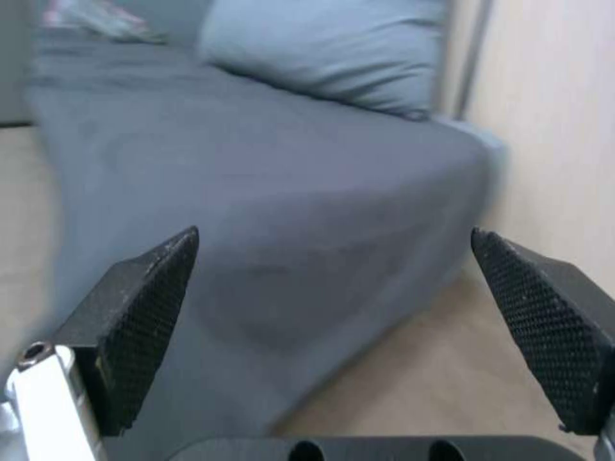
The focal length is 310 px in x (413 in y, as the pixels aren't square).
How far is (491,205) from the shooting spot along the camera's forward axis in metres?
0.810

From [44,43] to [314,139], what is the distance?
0.758 m

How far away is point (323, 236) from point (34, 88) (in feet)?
1.692

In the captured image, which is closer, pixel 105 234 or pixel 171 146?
pixel 105 234

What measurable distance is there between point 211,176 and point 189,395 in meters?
0.176

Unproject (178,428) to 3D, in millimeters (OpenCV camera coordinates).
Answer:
(-125, 142, 299)

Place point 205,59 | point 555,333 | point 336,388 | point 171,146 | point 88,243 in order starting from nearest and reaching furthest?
point 555,333 < point 88,243 < point 171,146 < point 336,388 < point 205,59

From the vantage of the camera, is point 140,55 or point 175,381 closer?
point 175,381

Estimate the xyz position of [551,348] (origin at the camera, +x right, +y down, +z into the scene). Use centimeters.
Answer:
(6.6, 2.4, 8.5)

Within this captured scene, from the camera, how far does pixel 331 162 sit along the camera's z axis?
456mm

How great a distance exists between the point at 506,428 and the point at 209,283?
573 mm

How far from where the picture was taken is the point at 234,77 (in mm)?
838

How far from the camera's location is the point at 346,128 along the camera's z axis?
0.602 m

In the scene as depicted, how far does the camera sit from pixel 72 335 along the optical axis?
71 millimetres

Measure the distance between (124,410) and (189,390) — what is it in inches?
9.60

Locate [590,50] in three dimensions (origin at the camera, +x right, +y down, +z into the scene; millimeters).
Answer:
(550, -264, 608)

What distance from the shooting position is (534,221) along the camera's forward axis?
0.739m

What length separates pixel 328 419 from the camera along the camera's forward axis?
1.729 ft

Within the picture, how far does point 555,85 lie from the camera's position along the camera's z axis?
0.657 metres

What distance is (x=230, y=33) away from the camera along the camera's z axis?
829 mm

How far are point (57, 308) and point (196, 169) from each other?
179mm

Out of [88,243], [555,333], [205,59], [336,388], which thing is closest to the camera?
[555,333]

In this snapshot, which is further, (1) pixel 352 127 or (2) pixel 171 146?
(1) pixel 352 127
